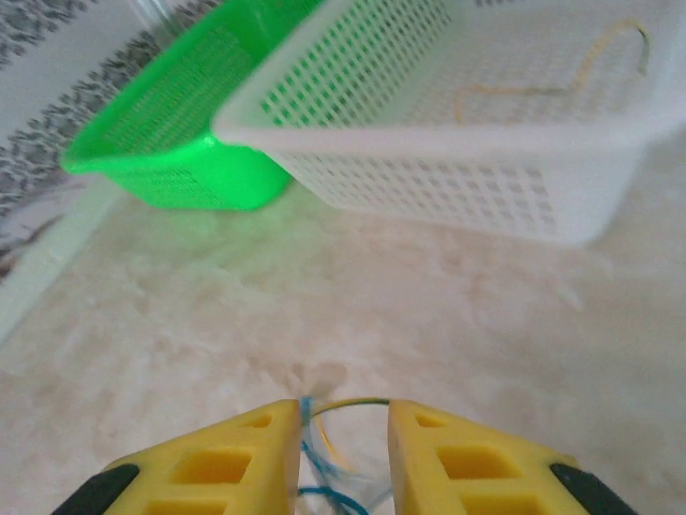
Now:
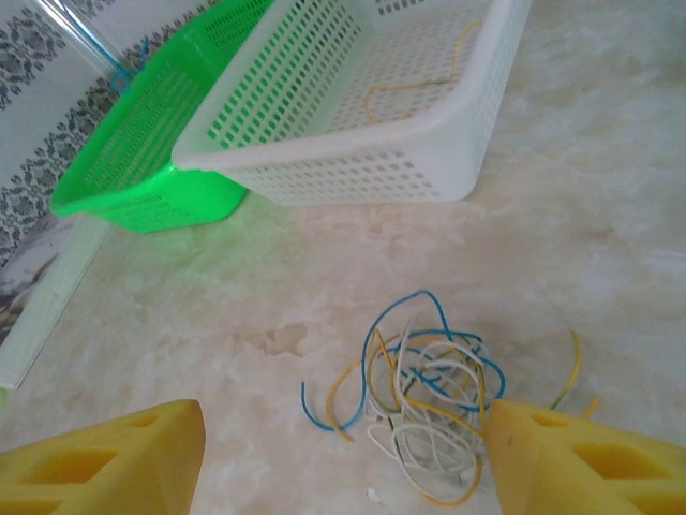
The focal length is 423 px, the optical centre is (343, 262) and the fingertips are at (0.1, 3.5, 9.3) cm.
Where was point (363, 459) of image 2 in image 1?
out of view
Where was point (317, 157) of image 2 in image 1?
[411, 157]
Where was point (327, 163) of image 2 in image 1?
[419, 167]
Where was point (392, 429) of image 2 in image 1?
out of view
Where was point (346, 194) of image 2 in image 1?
[424, 210]
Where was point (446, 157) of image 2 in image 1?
[599, 190]
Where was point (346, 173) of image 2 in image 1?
[440, 184]
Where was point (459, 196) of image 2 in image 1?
[576, 241]
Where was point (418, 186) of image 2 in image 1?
[533, 218]
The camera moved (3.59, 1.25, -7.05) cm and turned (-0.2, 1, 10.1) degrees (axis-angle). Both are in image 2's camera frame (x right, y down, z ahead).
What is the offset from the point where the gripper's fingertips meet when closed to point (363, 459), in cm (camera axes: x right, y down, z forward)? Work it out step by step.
Same point in image 1: out of view, so can't triangulate
Depth by eye ≈ 23.6 cm
Right of the camera = (x − centre x) × depth / focal length = (363 − 343) × 23.6 / 423 = 1.1 cm
Down from the camera = (y − centre y) × depth / focal length = (459 − 262) × 23.6 / 423 = 11.0 cm
Offset = (right, down, depth) − fingertips = (1.1, 11.0, 23.6) − (0.1, 3.5, 9.3) = (1.0, 7.5, 14.3) cm
Between the fingers? no
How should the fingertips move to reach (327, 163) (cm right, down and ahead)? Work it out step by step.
Same point in image 1: (419, 167)
Lens distortion: small
Without the rotation = (419, 167) rotated by (0.2, -1, -10.1) degrees = (394, 155)
Parallax in x = 394 − 327 = 67 px
Pixels from centre = 394 − 343 = 51 px
Depth = (focal length × move right − pixels from centre × move ahead) / parallax = (423 × 3.59 − 51 × (-7.05)) / 67 = (1518.57 − (-359.55)) / 67 = 1878.12 / 67 = 28.0 cm
Right of the camera = (x − centre x) × depth / focal length = (327 − 343) × 28.0 / 423 = -1.1 cm
Down from the camera = (y − centre y) × depth / focal length = (163 − 262) × 28.0 / 423 = -6.6 cm
Offset = (right, down, depth) − fingertips = (-1.1, -6.6, 28.0) − (0.1, 3.5, 9.3) = (-1.2, -10.1, 18.7) cm
Between the fingers? no
